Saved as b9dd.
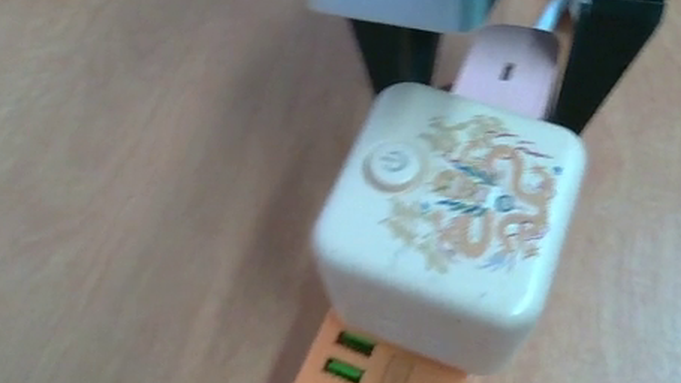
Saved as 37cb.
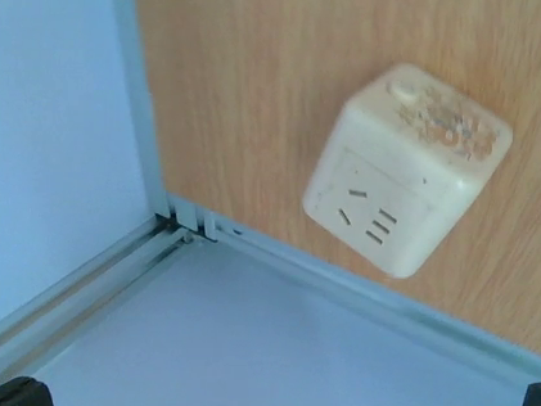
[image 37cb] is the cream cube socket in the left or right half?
right
